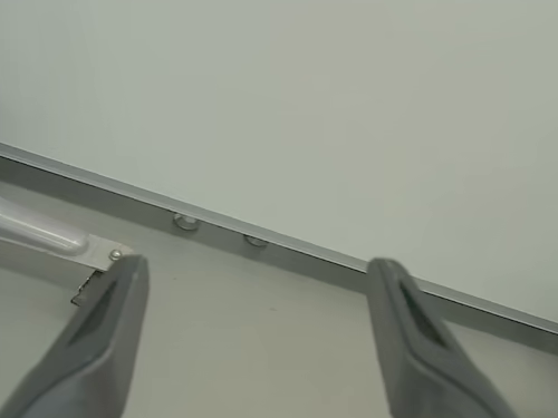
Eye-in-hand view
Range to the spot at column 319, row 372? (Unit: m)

Maybe 0.689 metres.

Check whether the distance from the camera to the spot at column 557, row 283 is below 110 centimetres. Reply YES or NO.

YES.

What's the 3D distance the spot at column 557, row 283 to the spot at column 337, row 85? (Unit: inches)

The distance is about 17.2 inches.

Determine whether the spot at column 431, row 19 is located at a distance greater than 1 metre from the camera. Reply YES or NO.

NO.

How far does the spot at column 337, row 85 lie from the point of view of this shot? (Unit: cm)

The spot at column 337, row 85 sits about 60.0 centimetres away.

